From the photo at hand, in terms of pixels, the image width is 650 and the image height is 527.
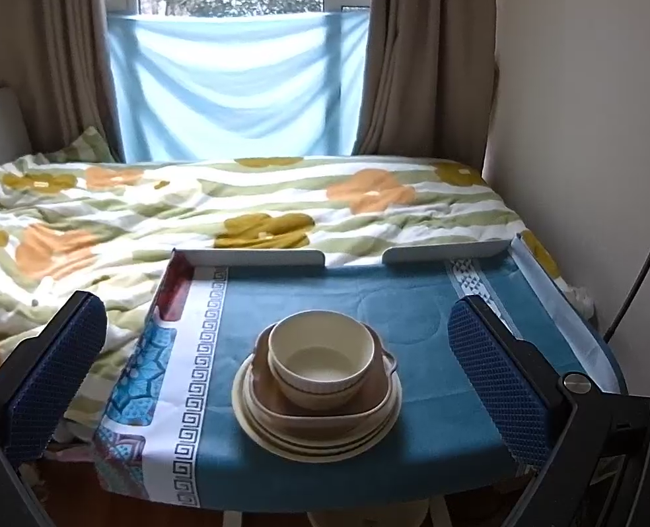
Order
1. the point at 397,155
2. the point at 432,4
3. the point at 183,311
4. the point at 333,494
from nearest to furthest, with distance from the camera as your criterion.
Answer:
1. the point at 333,494
2. the point at 183,311
3. the point at 432,4
4. the point at 397,155

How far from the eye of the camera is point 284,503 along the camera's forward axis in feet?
1.229

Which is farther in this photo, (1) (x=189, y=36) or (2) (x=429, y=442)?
(1) (x=189, y=36)

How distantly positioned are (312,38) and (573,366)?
4.628ft

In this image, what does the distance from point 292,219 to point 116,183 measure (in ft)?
1.995

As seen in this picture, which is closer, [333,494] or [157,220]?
[333,494]

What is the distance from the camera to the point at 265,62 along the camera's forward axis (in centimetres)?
139.0

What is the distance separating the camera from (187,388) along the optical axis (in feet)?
1.512

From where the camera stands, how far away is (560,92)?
37.40 inches

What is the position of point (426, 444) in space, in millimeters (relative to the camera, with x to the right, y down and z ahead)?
(116, 206, 416)

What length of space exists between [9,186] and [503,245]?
4.482ft

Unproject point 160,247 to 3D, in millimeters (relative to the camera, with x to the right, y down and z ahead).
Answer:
(-410, -32, 959)

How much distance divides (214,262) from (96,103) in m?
1.171

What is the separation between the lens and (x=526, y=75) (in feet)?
3.688

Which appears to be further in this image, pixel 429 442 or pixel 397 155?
pixel 397 155

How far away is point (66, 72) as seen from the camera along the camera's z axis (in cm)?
124.1

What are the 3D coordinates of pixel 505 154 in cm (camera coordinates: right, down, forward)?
(66.9, -36.8, 134.8)

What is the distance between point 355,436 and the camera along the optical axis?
0.366 m

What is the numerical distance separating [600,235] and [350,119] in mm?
1040

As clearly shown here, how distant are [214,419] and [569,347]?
477mm

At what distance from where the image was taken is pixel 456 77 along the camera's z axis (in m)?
1.383

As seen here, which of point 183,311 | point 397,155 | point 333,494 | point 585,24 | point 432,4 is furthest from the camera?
point 397,155

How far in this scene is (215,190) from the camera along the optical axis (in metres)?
1.205
